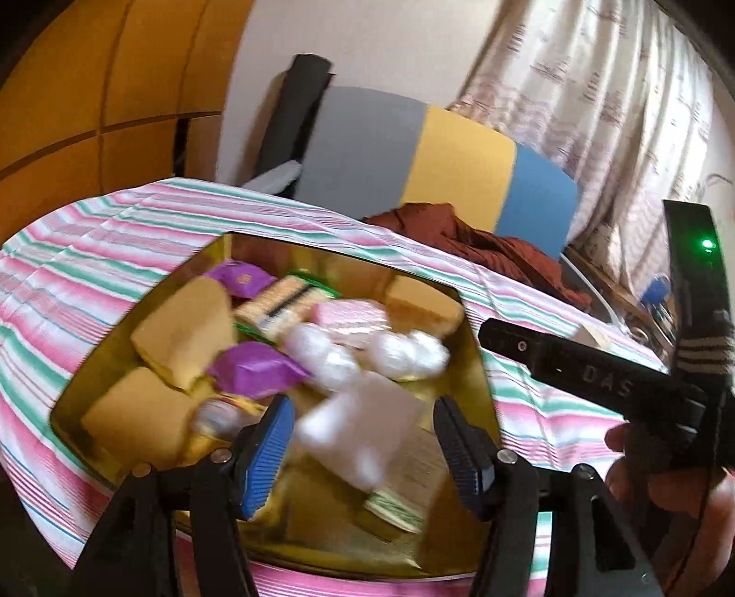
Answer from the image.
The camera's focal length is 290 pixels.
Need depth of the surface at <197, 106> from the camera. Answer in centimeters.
Approximately 78.3 centimeters
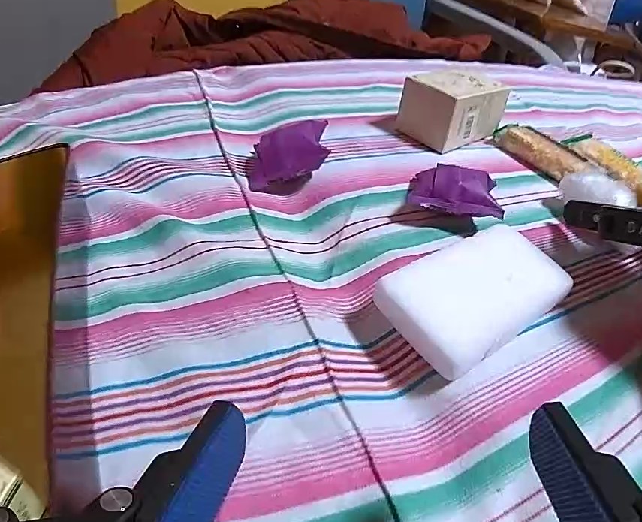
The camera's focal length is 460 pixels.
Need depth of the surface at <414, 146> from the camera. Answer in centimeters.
Approximately 35.5 centimeters
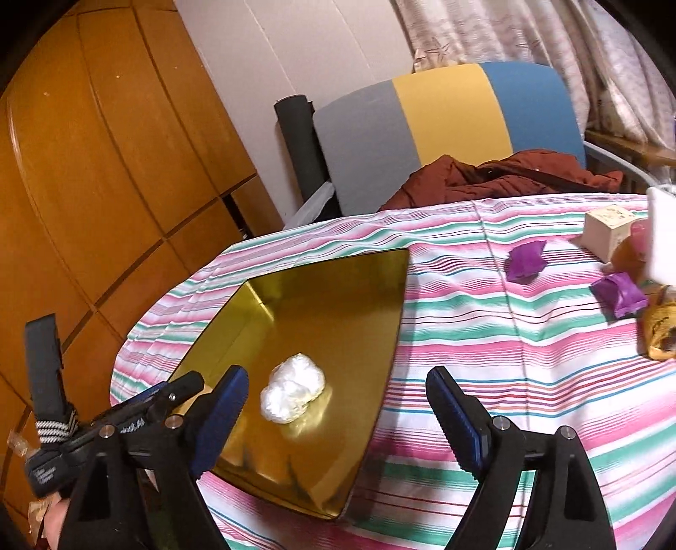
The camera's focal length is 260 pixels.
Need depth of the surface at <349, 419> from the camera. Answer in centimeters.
Approximately 20.8 centimeters
